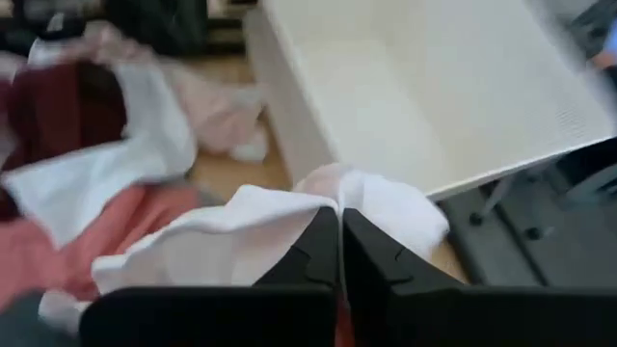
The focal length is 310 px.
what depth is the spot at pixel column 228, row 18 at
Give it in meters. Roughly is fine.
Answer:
0.52 m.
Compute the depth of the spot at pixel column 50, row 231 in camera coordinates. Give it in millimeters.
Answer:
285 mm.
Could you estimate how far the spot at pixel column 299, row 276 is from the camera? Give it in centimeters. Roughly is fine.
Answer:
6 cm.
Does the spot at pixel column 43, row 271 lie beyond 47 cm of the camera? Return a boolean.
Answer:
False
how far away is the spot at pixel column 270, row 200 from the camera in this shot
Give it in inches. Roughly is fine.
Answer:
5 in.
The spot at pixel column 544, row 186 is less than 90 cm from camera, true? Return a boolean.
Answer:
False
